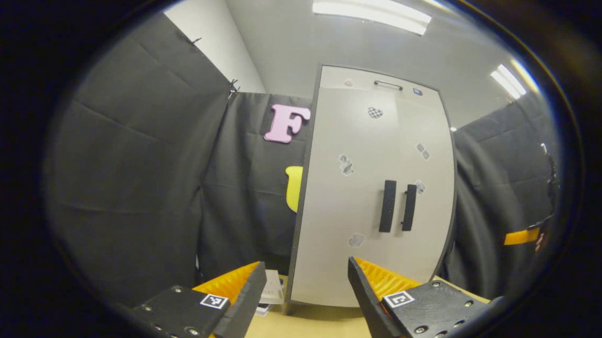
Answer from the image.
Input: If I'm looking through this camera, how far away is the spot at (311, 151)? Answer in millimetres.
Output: Roughly 522 mm.
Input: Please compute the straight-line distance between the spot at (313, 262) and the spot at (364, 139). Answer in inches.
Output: The distance is about 18.2 in.
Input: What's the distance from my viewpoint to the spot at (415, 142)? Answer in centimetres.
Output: 48.2 cm or so.
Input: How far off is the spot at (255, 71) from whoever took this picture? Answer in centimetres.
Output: Estimated at 211.8 cm.
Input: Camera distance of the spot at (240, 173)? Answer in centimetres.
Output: 103.2 cm.
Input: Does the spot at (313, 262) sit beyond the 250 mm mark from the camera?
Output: Yep
